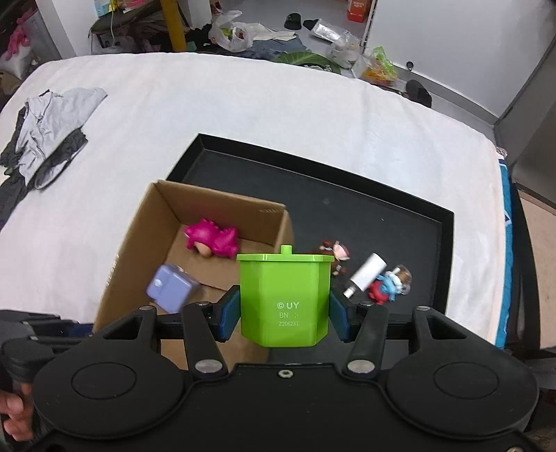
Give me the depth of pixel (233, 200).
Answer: 25 cm.
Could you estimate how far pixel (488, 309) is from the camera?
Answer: 29 cm.
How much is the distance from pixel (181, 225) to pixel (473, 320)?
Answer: 43 cm.
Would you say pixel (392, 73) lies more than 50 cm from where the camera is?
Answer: Yes.
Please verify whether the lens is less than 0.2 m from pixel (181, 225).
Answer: No.
